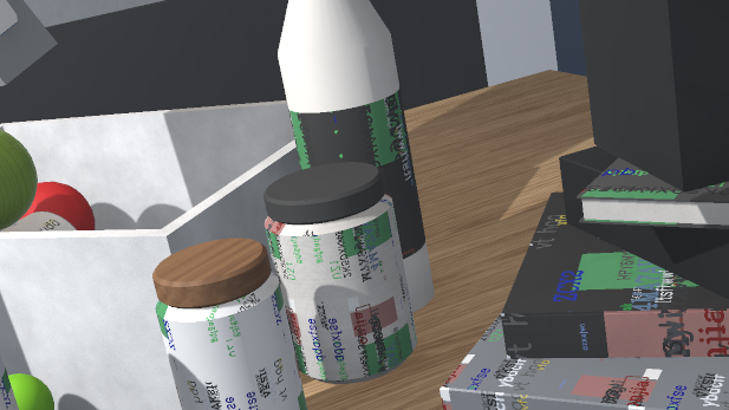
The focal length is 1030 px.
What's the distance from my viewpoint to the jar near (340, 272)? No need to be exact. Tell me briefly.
Around 60 cm.
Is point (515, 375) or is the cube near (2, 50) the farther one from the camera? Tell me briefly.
point (515, 375)
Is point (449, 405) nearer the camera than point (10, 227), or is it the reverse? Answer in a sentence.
It looks like point (449, 405) is nearer.
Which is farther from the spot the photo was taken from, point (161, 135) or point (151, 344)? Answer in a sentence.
Point (161, 135) lies farther out.
